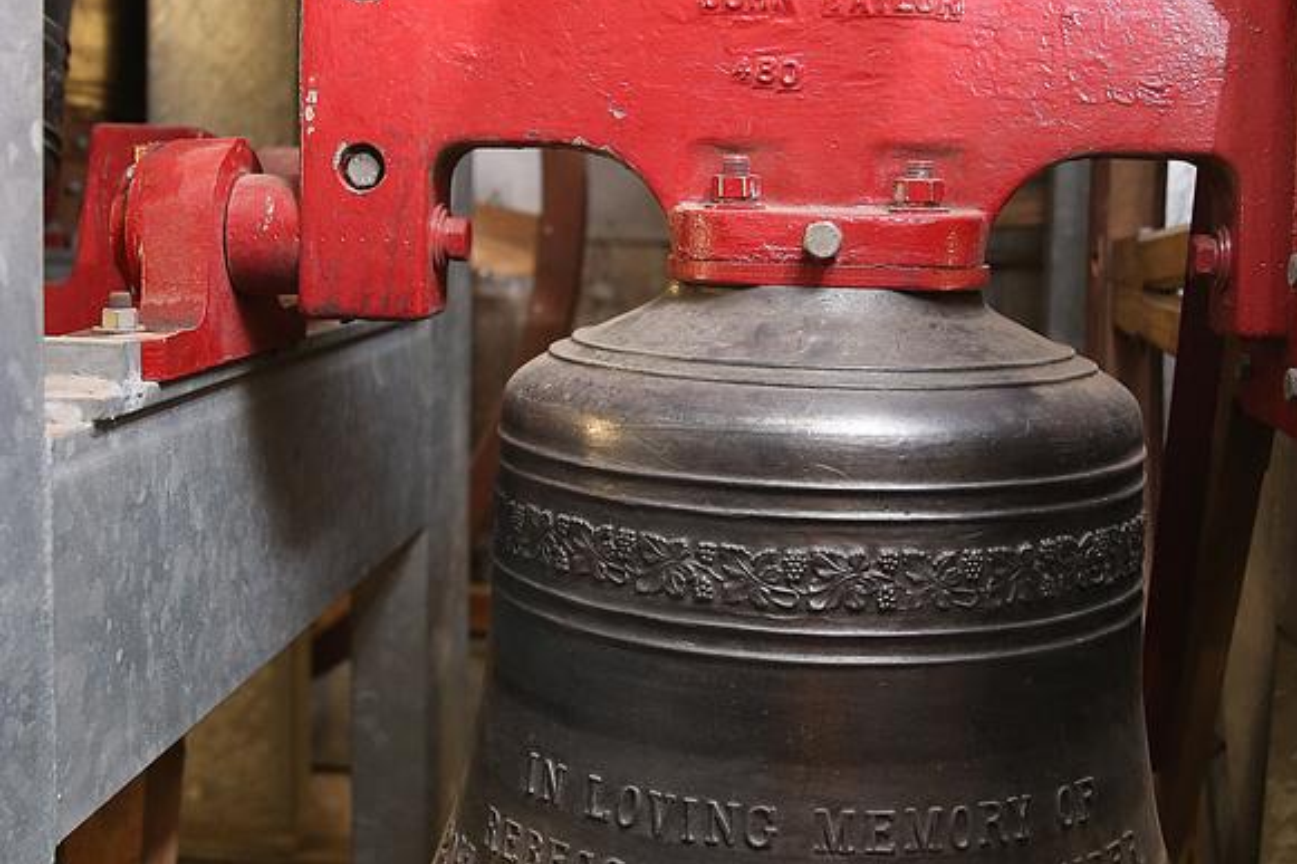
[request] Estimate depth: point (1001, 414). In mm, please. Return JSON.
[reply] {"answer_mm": 1526}
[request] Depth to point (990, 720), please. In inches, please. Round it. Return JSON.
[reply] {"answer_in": 60}
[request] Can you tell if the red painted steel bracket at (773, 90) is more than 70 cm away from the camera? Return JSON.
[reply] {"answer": true}
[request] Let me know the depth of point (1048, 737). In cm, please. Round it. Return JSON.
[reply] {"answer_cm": 156}
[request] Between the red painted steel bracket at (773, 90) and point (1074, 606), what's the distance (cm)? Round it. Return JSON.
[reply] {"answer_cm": 33}
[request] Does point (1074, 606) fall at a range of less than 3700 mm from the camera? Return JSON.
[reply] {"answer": true}
